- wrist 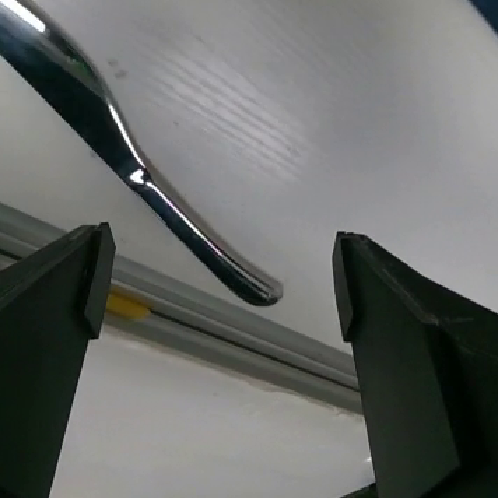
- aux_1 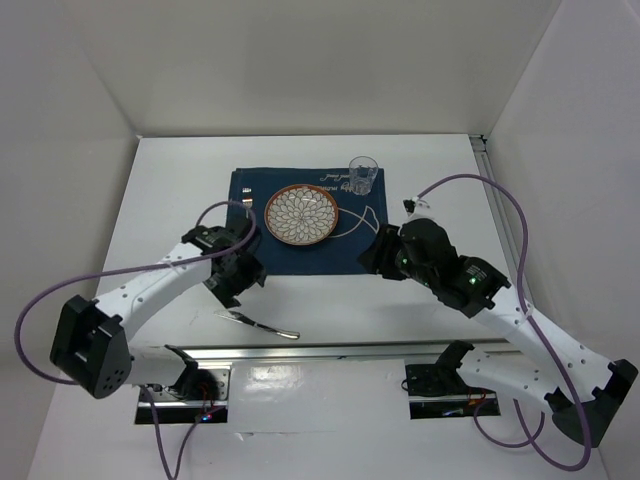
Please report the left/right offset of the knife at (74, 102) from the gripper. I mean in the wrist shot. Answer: 5.6 centimeters to the left
